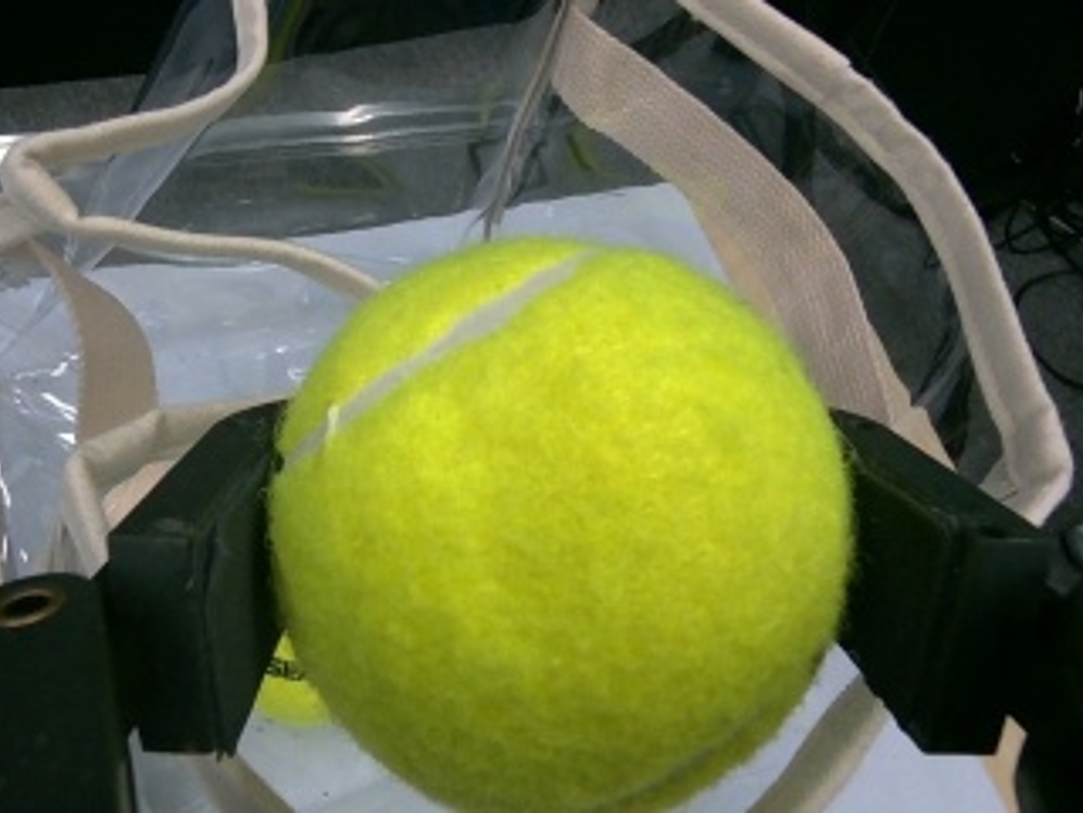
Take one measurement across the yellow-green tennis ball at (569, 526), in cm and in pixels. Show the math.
Physical size ≈ 6.0 cm
Endpoints: (275, 526), (847, 526)
Size in pixels = 847 - 275 = 572 px
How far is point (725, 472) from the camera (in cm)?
6.8
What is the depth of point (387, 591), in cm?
7.0
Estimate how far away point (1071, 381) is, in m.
1.30
